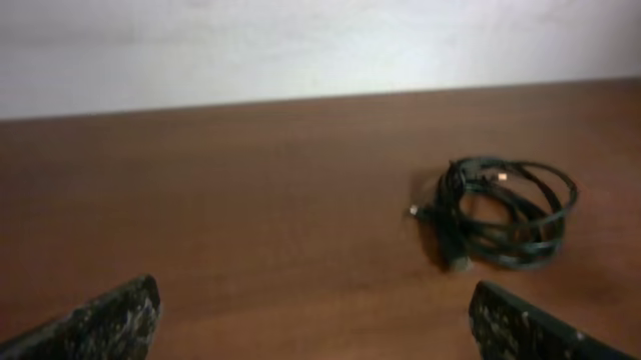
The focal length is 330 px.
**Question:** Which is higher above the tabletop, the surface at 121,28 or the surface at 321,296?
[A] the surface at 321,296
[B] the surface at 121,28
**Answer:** B

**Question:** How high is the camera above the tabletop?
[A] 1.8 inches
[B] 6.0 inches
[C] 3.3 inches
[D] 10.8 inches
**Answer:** D

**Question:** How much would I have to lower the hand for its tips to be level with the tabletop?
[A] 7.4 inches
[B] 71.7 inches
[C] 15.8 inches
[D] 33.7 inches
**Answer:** A

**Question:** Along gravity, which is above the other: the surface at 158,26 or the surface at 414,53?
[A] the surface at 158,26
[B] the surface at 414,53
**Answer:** A

